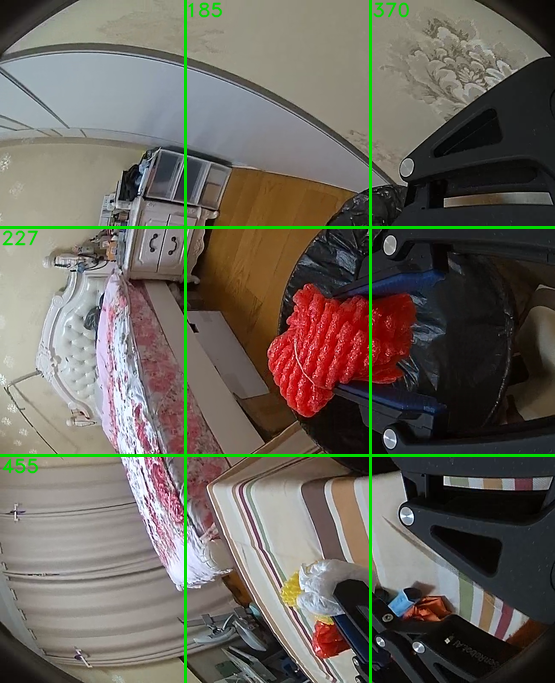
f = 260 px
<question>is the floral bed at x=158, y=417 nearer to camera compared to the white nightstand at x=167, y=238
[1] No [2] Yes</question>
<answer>2</answer>
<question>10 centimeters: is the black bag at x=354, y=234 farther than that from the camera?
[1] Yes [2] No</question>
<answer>1</answer>
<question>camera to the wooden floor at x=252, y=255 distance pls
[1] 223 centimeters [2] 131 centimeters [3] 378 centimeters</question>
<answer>2</answer>
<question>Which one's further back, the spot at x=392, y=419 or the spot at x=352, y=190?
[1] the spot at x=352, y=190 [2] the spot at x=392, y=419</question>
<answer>1</answer>
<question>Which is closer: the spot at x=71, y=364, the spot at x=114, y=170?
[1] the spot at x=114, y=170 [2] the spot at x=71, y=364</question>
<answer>1</answer>
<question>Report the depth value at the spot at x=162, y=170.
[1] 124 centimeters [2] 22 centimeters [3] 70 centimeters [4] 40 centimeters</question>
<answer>1</answer>
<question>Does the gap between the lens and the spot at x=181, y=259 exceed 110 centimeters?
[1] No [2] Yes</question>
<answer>2</answer>
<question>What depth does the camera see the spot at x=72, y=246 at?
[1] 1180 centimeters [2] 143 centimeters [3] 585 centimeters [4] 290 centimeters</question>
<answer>2</answer>
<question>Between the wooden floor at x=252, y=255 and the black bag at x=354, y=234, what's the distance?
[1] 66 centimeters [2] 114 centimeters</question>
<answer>2</answer>
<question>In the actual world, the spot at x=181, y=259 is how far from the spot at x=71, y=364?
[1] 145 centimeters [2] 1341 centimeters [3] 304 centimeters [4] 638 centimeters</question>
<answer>1</answer>
